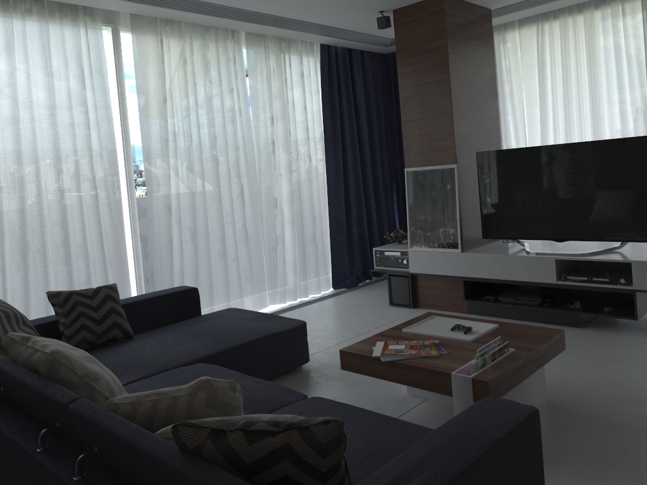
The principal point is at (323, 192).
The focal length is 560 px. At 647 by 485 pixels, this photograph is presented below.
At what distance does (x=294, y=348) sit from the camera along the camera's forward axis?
11.3 ft

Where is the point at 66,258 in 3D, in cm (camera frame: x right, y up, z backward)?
(-179, -46, -389)

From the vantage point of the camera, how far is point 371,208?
6.22 meters

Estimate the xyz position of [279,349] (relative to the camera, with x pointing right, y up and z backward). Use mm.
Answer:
(-263, -941, -3346)

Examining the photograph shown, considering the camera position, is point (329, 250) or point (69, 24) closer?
point (69, 24)

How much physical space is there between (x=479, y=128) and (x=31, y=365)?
3.79m

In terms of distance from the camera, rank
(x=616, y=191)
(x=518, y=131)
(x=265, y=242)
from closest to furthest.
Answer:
(x=616, y=191) < (x=265, y=242) < (x=518, y=131)

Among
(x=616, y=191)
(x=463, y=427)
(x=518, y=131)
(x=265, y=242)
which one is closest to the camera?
(x=463, y=427)

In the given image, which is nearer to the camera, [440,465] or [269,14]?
[440,465]

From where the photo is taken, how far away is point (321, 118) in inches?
229

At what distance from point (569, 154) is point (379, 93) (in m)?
2.85

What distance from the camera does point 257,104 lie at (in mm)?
5151

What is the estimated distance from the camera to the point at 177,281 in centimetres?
451

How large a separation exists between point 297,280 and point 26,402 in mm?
3620

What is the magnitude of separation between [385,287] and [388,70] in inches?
99.8

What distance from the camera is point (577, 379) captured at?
3.01 m

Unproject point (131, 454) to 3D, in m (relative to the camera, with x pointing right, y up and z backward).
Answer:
(-0.47, -0.65, -1.38)

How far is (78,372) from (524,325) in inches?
84.2

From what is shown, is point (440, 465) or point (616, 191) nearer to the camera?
point (440, 465)

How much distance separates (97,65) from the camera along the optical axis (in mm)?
4138

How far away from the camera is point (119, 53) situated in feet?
14.2

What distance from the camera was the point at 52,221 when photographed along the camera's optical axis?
12.8 ft

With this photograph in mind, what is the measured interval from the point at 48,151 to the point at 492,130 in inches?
140
